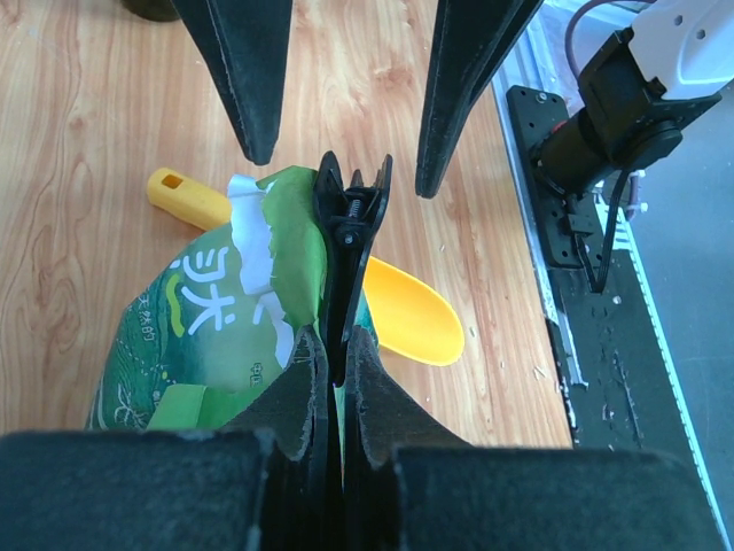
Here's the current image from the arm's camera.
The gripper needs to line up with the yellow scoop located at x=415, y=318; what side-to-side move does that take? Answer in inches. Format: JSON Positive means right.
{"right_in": 1.9}
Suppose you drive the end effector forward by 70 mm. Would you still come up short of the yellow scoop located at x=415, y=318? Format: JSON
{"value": true}
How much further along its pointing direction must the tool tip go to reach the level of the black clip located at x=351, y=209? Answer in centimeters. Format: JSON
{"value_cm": 3.1}
